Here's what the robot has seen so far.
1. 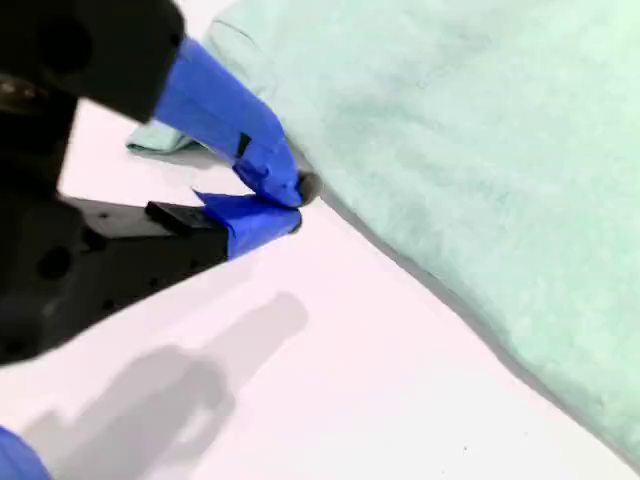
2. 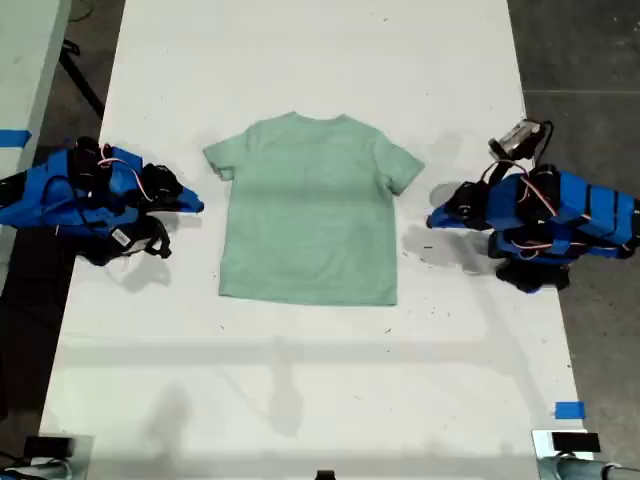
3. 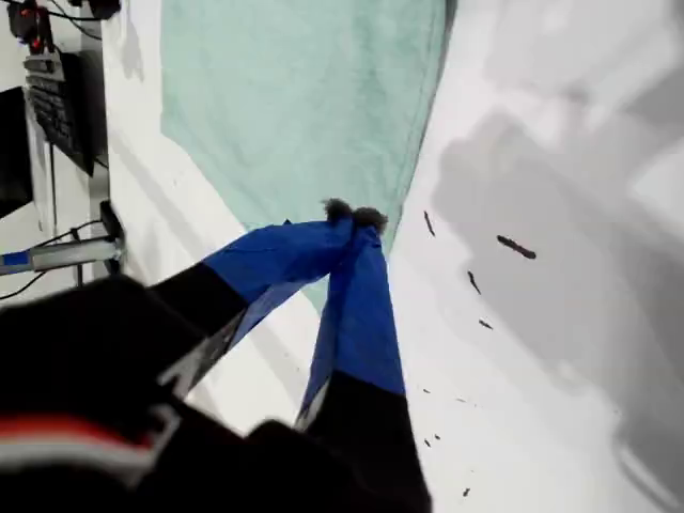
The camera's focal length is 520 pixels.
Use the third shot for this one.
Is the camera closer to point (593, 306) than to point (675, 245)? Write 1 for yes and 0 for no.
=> 0
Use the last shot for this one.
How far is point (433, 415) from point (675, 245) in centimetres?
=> From point (433, 415) to point (675, 245) it is 12.9 centimeters.
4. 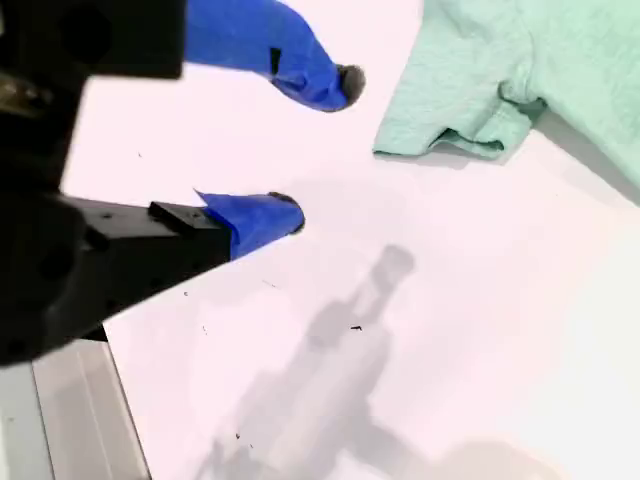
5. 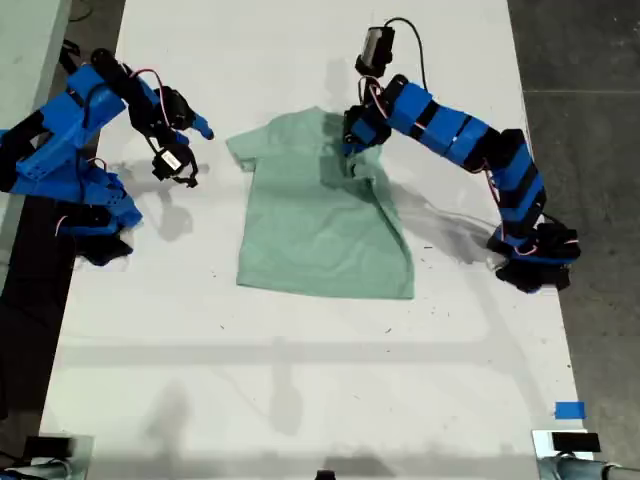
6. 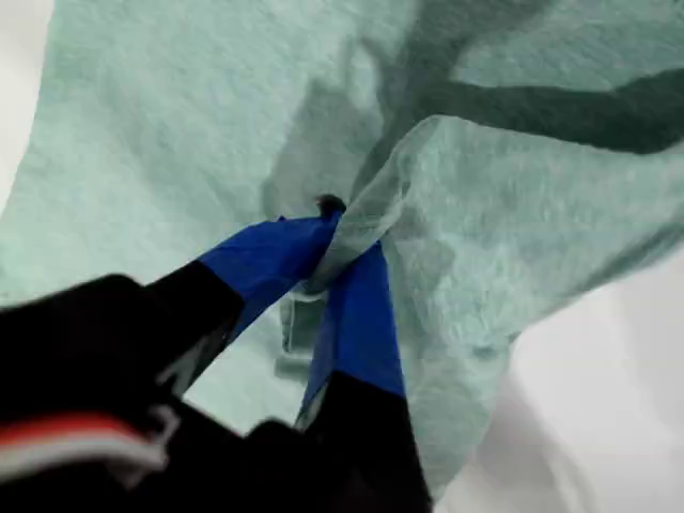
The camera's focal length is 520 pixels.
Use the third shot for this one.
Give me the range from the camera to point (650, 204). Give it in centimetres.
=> The distance from the camera to point (650, 204) is 14.3 centimeters.
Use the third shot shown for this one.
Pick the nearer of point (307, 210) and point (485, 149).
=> For point (307, 210) versus point (485, 149), closer to the camera is point (485, 149).
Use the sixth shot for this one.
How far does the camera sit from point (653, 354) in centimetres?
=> As far as I can tell, point (653, 354) is 16.2 centimeters from the camera.
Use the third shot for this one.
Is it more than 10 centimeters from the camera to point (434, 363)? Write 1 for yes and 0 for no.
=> 1
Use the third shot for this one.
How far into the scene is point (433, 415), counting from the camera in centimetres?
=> Measured from the camera, point (433, 415) is 23.5 centimeters away.
